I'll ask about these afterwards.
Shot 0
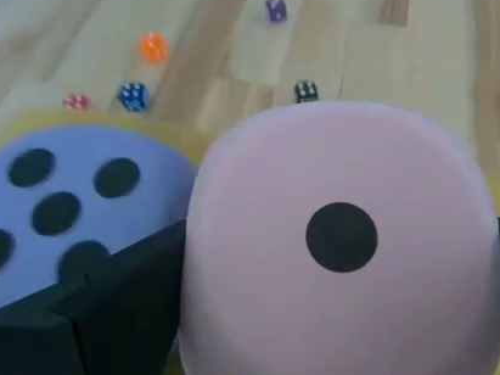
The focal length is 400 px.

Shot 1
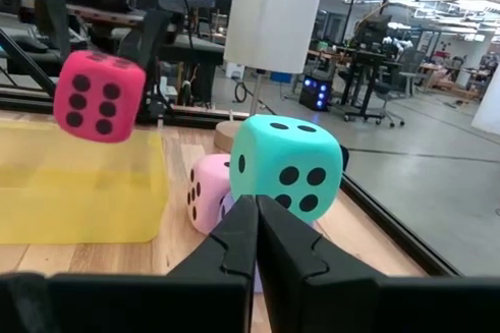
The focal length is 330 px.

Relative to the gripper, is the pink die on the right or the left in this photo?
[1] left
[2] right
[1] left
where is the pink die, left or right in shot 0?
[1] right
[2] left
[1] right
